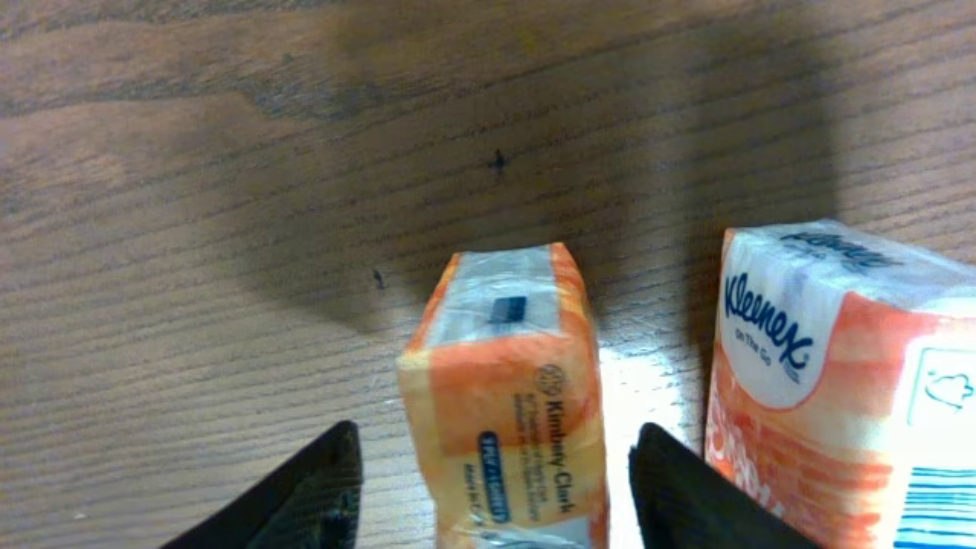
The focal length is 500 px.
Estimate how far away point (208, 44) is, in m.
0.10
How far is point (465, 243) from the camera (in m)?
0.11
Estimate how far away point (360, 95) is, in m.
0.10
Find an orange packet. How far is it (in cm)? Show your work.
Position in the image: (496, 365)
Opposite edges: (405, 409), (600, 394)
Size in pixels = sqrt((600 - 405)**2 + (409 - 394)**2) = 196 px
Actual size ~ 2.5 cm
Distance = focal length * actual size / size in pixels = 500 * 2.5 / 196 = 6.4 cm
